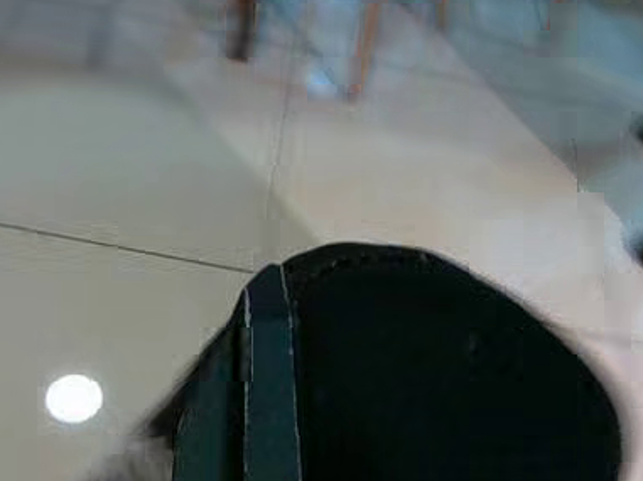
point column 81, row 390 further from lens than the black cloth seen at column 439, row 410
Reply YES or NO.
YES
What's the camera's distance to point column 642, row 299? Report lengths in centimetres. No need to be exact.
The camera is 112 centimetres from point column 642, row 299.
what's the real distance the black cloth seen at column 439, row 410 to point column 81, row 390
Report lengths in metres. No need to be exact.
About 0.83 metres, straight-line.
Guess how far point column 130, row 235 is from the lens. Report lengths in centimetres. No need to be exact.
98 centimetres from the camera.
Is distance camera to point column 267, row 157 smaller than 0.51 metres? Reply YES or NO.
NO
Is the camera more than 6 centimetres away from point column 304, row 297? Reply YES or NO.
YES
